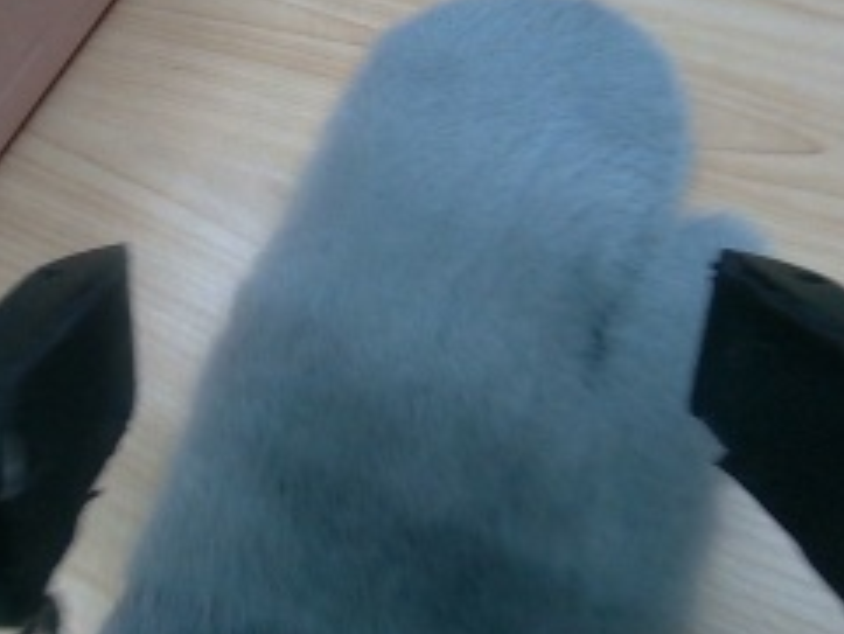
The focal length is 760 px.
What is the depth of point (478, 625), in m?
0.106
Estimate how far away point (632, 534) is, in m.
0.132
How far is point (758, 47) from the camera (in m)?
0.208
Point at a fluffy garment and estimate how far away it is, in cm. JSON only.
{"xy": [429, 520], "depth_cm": 11.5}
